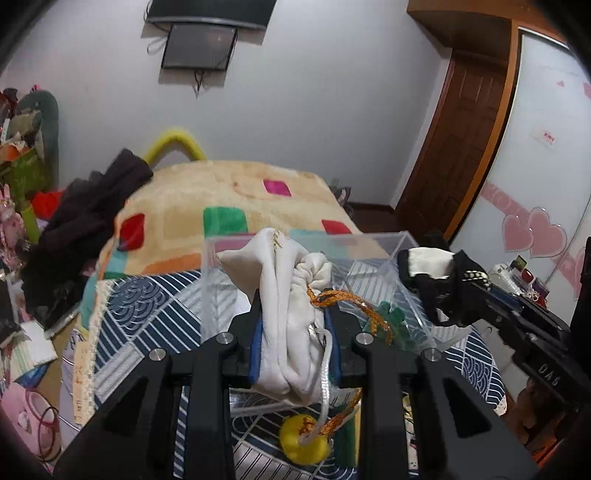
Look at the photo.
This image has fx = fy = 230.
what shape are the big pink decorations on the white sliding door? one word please hearts
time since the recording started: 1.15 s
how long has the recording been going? 1.15 s
What is the depth value of the white drawstring pouch at (284, 295)? Use metres. A rough figure will do. Reply in plain English. In camera coordinates, the white drawstring pouch at (284, 295) has a depth of 0.1 m.
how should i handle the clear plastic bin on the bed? hold it by both sides and keep it level so nothing spills out.
I'm trying to figure out how much farther back the point at (372, 131) is than the point at (369, 74). Any idea? Use metres. A rough figure will do. Reply in plain English. Subtracting the depth of the point at (369, 74) from that of the point at (372, 131) gives 0.4 m.
What's the range from the camera to the point at (406, 88)? Use metres. A rough figure will do. Reply in plain English. Relative to the camera, the point at (406, 88) sits at a depth of 1.5 m.
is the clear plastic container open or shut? it's open
